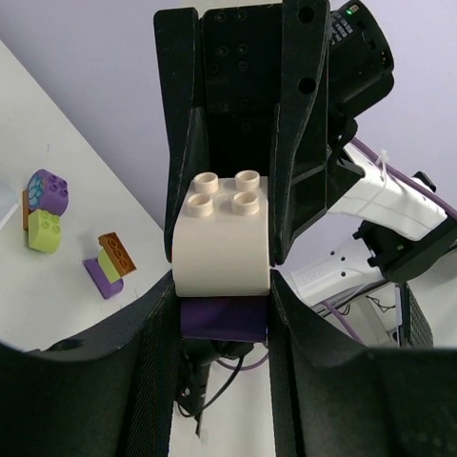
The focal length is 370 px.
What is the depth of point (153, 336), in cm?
8.9
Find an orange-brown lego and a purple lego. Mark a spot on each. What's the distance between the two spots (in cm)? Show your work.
Orange-brown lego: at (109, 242), depth: about 51.5 cm
Purple lego: at (48, 189), depth: about 46.9 cm
Offset in the image plane: about 9.2 cm
Depth offset = 51.5 - 46.9 = 4.6 cm
Distance = sqrt(offset in the image plane^2 + depth offset^2) = sqrt(9.2^2 + 4.6^2) = 10.3 cm
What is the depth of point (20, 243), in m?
0.44
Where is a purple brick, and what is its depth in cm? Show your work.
Position in the image: (232, 318)
Opposite edges: (224, 298), (224, 340)
Span in pixels = 340 - 298 = 42 px
Real span: about 1.5 cm
Depth = focal length * real span / span in pixels = 370 * 1.5 / 42 = 13.2 cm
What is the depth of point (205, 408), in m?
0.60
